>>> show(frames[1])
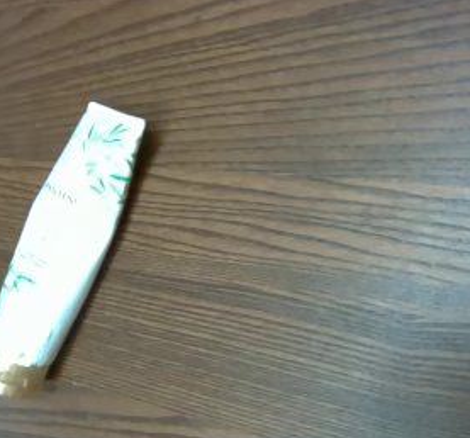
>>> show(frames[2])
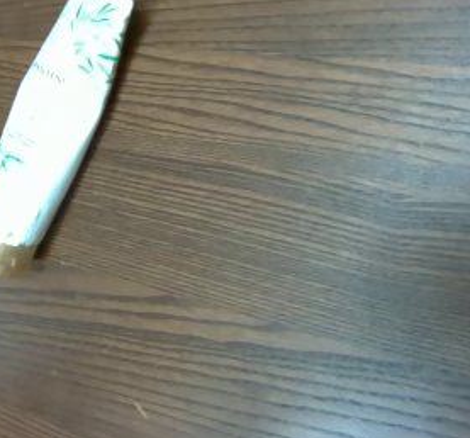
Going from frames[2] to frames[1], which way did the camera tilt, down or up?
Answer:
up
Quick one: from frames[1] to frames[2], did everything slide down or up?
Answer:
up
